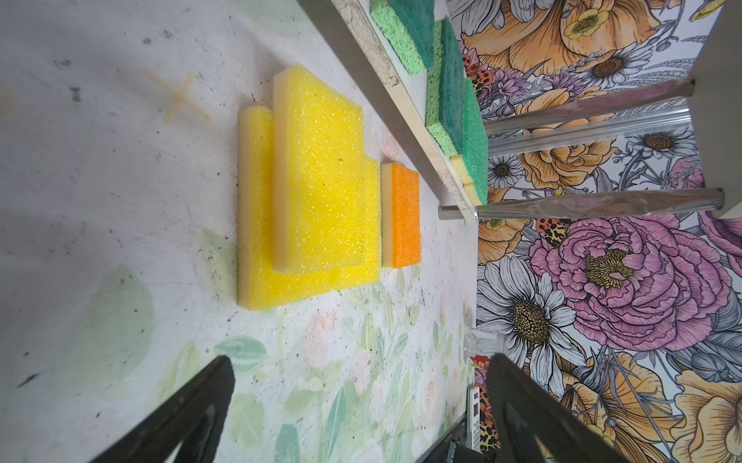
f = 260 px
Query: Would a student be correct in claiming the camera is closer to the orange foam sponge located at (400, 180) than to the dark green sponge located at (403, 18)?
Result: no
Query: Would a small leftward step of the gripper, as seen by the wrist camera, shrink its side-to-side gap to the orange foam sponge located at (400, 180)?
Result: no
